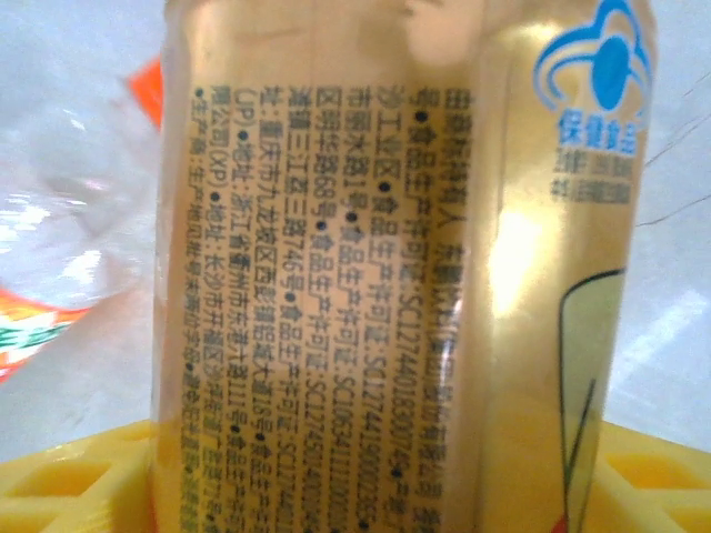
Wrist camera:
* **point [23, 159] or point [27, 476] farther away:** point [23, 159]
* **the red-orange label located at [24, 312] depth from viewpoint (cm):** 12
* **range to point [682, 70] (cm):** 13
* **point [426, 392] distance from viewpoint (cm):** 5
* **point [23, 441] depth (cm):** 17
